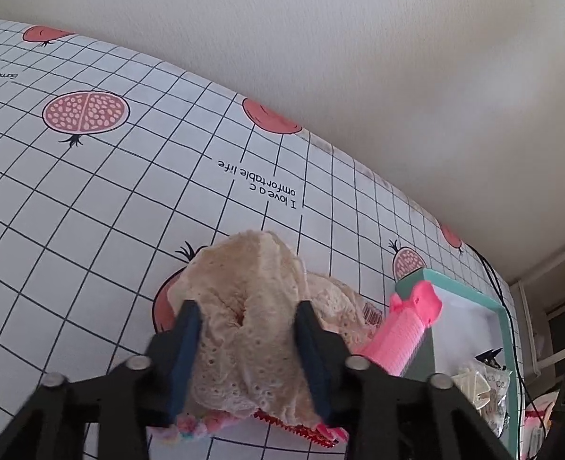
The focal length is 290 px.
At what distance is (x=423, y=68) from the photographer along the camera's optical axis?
10.82 inches

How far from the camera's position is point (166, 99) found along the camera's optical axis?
219 millimetres

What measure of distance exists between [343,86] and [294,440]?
343 mm

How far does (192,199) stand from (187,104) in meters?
0.106

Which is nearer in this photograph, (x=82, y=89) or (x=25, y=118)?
(x=25, y=118)

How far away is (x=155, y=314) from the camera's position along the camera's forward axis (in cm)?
13.1

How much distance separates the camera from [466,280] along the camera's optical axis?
0.333 metres

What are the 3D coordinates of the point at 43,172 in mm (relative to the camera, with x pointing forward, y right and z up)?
(131, -144, 36)

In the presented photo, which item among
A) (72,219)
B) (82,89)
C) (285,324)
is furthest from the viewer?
(82,89)

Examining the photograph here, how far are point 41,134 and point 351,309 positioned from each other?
0.759 feet

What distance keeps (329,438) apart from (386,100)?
0.342m

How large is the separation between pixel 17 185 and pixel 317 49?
312 mm

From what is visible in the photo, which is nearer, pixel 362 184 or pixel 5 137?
pixel 5 137

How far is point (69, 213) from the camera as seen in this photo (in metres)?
0.130

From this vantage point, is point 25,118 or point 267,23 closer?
point 25,118

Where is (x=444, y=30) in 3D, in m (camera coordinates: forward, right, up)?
(0.232, 0.192, 0.222)

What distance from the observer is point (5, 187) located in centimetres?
11.2

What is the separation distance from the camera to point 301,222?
219 mm

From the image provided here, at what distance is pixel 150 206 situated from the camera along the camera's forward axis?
6.33 inches

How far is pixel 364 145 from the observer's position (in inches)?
14.44

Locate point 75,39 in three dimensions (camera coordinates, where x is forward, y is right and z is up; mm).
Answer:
(203, -215, 211)

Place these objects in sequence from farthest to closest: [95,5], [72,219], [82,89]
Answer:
[95,5], [82,89], [72,219]

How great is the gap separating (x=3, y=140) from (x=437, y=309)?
0.305 metres
